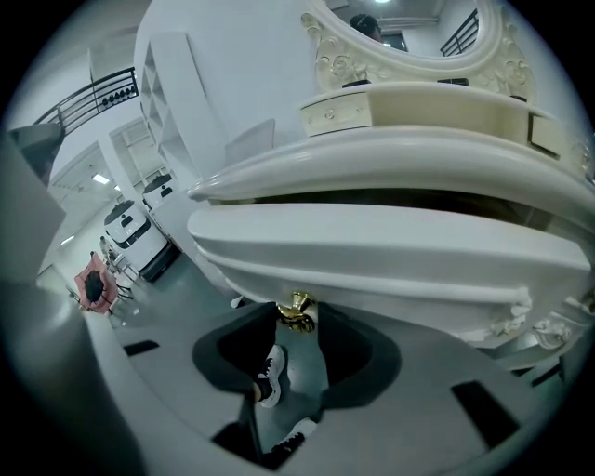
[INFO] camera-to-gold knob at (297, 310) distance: 97 mm
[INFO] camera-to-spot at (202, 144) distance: 661 mm
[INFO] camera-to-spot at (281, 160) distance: 85 mm
